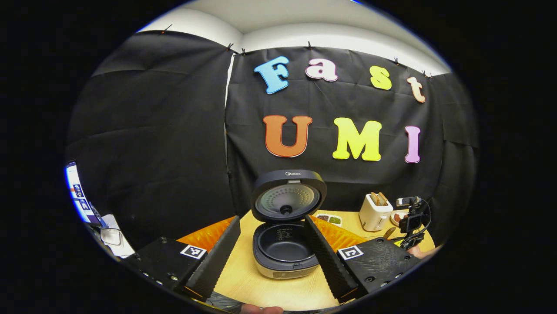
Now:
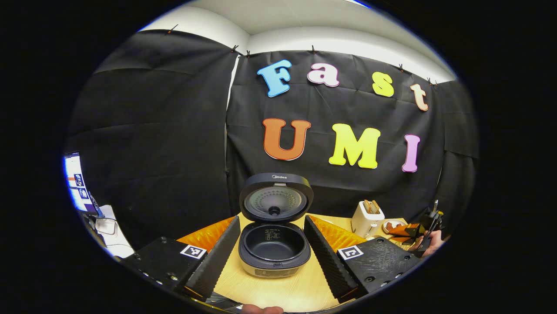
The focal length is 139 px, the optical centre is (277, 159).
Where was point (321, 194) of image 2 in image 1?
[327, 190]
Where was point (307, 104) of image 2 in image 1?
[308, 100]
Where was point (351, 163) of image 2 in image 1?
[355, 156]
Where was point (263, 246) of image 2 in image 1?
[277, 246]
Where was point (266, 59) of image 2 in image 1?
[263, 56]
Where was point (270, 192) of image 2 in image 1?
[282, 190]
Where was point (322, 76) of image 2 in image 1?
[320, 71]
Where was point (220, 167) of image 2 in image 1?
[222, 168]
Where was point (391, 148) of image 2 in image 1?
[393, 140]
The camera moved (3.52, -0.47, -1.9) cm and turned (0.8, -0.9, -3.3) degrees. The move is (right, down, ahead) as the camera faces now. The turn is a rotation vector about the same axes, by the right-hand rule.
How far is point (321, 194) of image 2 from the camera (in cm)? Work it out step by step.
Match in image 1: (327, 190)
Lens distortion: too large to triangulate
Depth by eye ≈ 85.6 cm
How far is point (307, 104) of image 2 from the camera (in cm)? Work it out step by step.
Match in image 1: (308, 100)
Lens distortion: too large to triangulate
Depth by eye ≈ 86.0 cm
